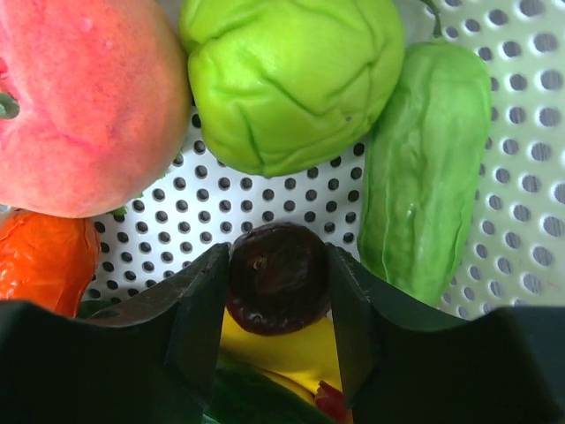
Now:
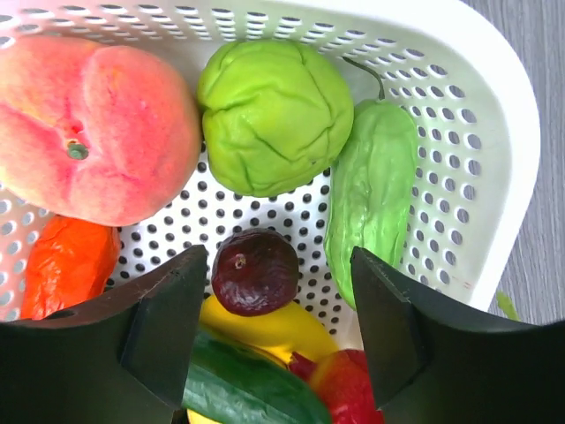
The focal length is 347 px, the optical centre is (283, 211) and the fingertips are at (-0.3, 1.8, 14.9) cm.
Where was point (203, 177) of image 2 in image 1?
[202, 161]
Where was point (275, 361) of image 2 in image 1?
[298, 392]
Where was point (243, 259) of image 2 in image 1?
[263, 259]
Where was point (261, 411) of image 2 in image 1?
out of view
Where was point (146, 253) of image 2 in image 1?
[137, 257]
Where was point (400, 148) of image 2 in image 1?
[468, 100]
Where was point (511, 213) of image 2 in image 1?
out of view
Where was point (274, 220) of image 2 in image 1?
[292, 214]
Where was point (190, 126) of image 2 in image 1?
[167, 68]
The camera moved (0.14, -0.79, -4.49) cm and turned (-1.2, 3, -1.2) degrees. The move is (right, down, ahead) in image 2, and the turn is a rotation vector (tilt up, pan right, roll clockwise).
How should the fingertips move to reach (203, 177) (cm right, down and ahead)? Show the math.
In image 1: (202, 161)
Lens distortion: small
Corrected for the turn = (202, 161) rotated by (1.2, -3, 1.2) degrees = (183, 151)
Disparity in y = 151 - 177 = -26 px
Pixels from centre = 151 - 211 = -60 px
Depth = (focal length * move down - pixels from centre * move ahead) / disparity = (347 * (-0.79) - (-60) * (-4.49)) / (-26) = (-274.13 - 269.4) / (-26) = -543.53 / (-26) = 20.9 cm
Right of the camera = (x - centre x) * depth / focal length = (203 - 283) * 20.9 / 347 = -4.8 cm
Down from the camera = (y - centre y) * depth / focal length = (177 - 211) * 20.9 / 347 = -2.0 cm
From the fingertips = (right, down, depth) - fingertips = (-4.8, -2.0, 20.9) - (-0.3, 1.8, 14.9) = (-4.5, -3.8, 6.0) cm
Between the fingers? no
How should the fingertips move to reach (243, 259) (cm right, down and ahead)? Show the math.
In image 1: (263, 259)
Lens distortion: small
Corrected for the turn = (263, 259) rotated by (1.2, -3, 1.2) degrees = (244, 251)
Disparity in y = 251 - 259 = -8 px, too small to triangulate
Depth ≈ 19.0 cm
Right of the camera = (x - centre x) * depth / focal length = (243 - 283) * 19.0 / 347 = -2.2 cm
Down from the camera = (y - centre y) * depth / focal length = (259 - 211) * 19.0 / 347 = 2.6 cm
From the fingertips = (right, down, depth) - fingertips = (-2.2, 2.6, 19.0) - (-0.3, 1.8, 14.9) = (-1.9, 0.8, 4.1) cm
Between the fingers? no
